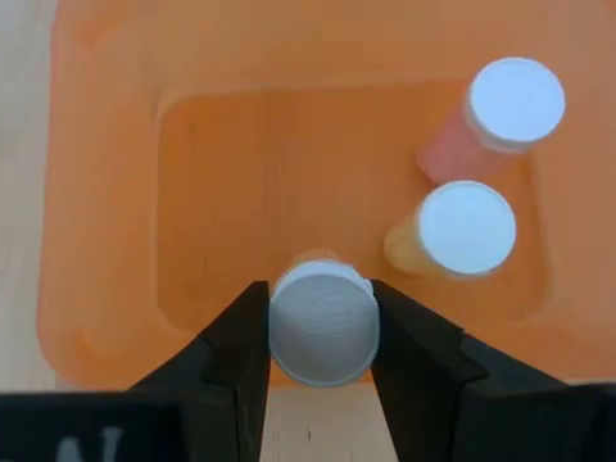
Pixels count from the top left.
In terms of distance to the camera, between the surface at (531, 177) and the surface at (570, 424) the larger belongs to the surface at (531, 177).
Between the surface at (584, 152) and the surface at (454, 271), the one lying at greater depth is the surface at (584, 152).
The depth of the surface at (118, 155) is 183 mm.
Looking through the camera, the surface at (39, 386) is about 167 mm away.
From the surface at (223, 300) to the surface at (118, 155) it is 82 mm.
The z-distance from the camera to the surface at (223, 300) is 173 mm.
